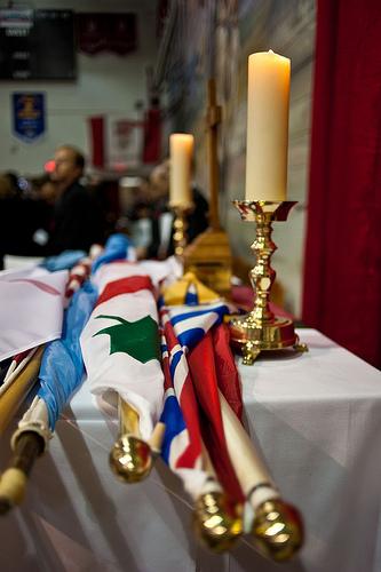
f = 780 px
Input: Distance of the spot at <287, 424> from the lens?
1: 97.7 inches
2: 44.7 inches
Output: 2
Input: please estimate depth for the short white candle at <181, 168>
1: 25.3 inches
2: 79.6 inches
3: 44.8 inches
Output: 2
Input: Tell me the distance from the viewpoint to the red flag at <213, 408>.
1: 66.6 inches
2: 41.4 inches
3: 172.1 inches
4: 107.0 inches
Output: 2
